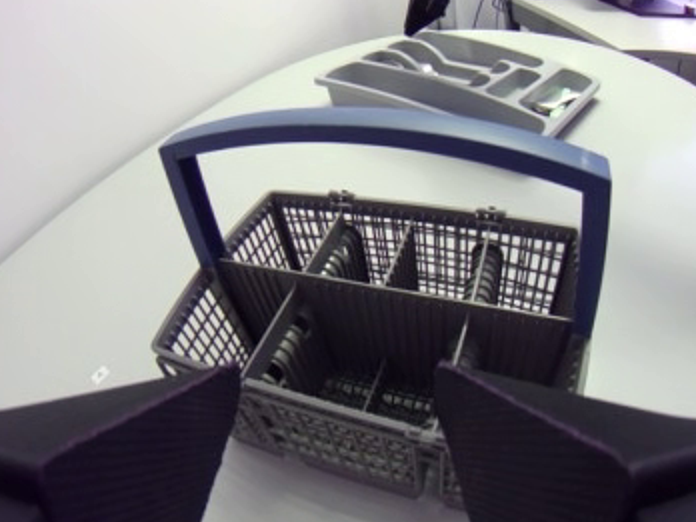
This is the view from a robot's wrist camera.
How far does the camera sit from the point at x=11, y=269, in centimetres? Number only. 54
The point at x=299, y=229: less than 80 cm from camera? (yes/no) Yes.
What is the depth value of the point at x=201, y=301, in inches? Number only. 12
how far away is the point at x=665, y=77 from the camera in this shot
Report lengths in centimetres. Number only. 66
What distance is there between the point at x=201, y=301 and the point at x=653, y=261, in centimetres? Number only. 40
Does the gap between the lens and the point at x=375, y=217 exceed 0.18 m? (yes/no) Yes.
